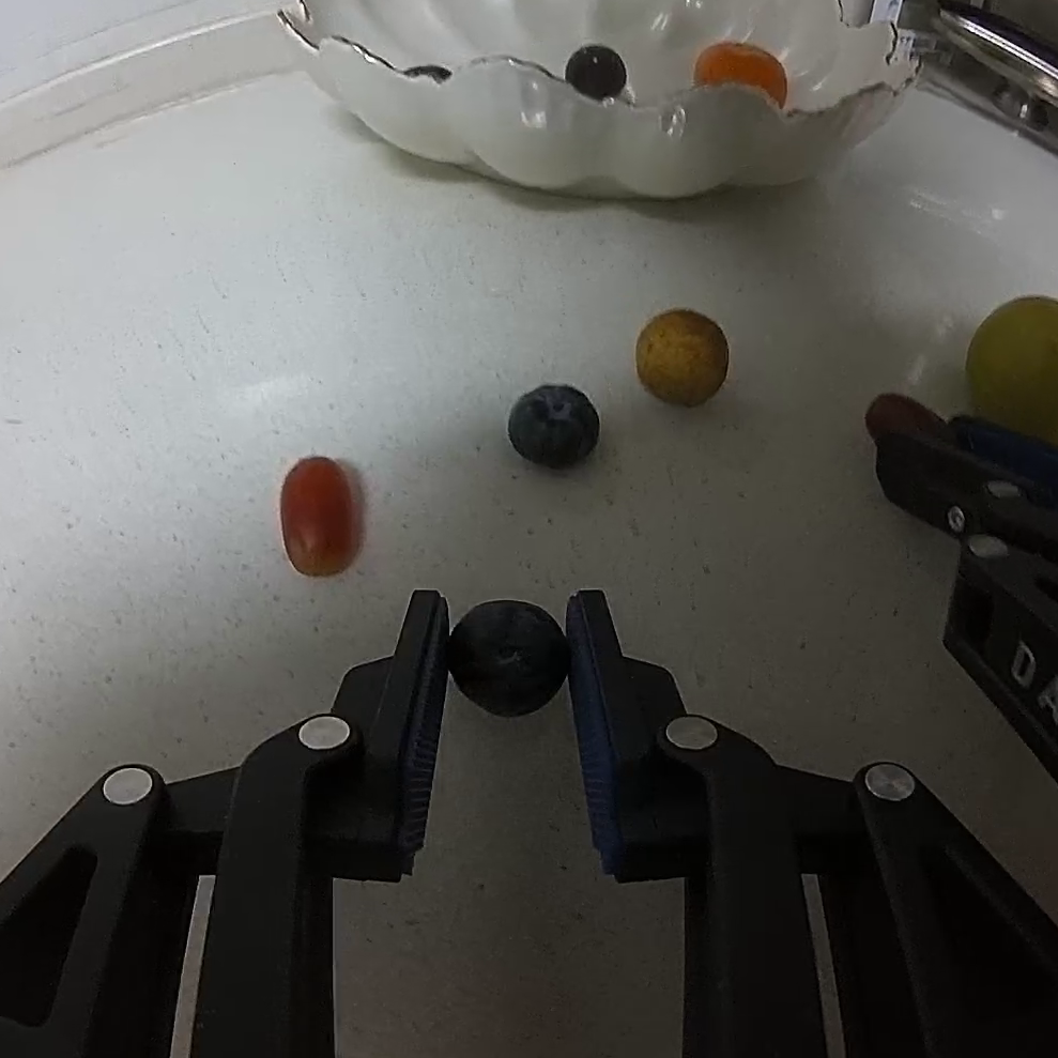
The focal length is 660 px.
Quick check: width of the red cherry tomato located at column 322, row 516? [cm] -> The red cherry tomato located at column 322, row 516: about 2.0 centimetres.
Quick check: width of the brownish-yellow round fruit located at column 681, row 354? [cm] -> The brownish-yellow round fruit located at column 681, row 354: about 2.6 centimetres.
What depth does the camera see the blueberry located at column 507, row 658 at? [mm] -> Looks like 111 millimetres.
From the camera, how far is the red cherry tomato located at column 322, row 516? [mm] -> Its depth is about 145 millimetres.
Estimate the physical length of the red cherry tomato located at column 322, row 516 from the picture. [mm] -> About 29 millimetres.
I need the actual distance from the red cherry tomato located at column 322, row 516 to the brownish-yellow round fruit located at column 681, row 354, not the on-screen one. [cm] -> My estimate is 9.7 centimetres.
